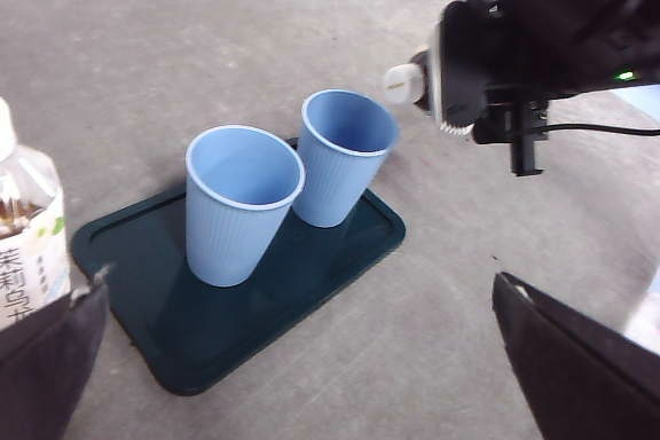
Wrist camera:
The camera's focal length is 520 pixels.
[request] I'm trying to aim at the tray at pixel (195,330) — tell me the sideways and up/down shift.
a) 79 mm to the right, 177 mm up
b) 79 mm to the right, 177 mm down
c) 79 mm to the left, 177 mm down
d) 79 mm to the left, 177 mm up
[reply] c
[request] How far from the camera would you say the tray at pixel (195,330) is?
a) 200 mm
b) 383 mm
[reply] b
